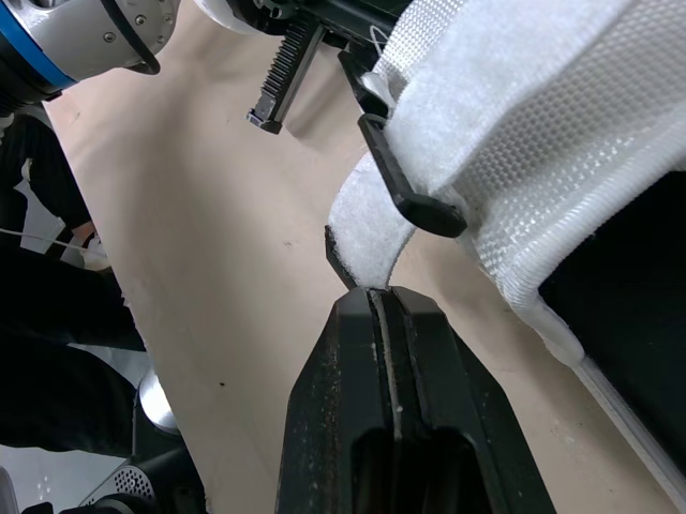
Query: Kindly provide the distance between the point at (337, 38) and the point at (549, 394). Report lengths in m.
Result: 0.145 metres
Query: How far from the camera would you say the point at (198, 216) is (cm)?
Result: 20.0 centimetres
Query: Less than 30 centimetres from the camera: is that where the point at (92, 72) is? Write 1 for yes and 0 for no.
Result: 1
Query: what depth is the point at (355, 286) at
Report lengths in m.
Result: 0.095 metres
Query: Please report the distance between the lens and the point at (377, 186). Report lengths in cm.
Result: 8.1 centimetres
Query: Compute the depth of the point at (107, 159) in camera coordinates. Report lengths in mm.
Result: 261 millimetres
